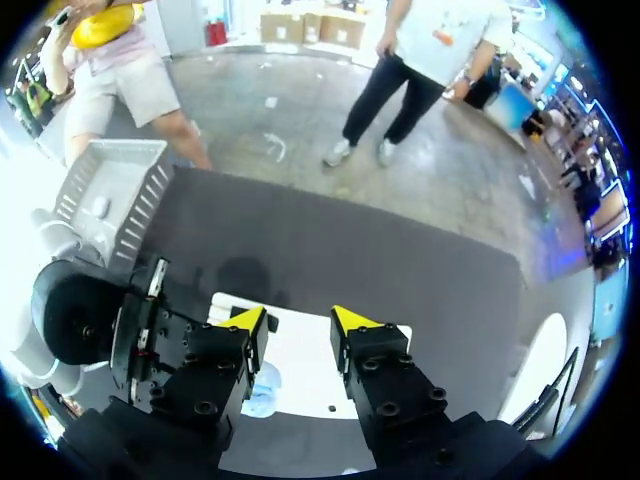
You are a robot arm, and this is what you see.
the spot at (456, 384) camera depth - 0.23 m
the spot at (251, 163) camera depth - 1.17 m
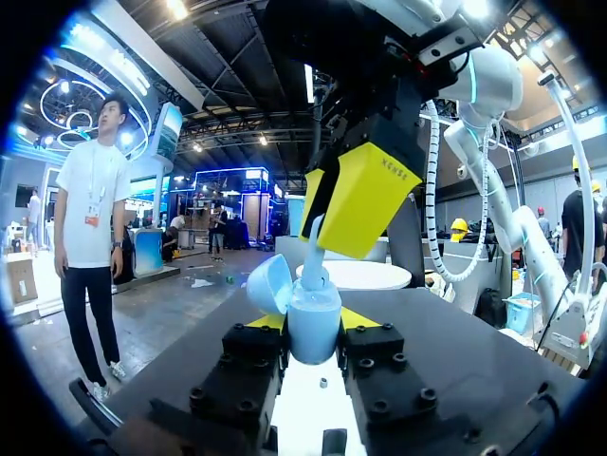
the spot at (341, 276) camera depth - 0.94 m
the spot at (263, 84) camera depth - 4.31 m
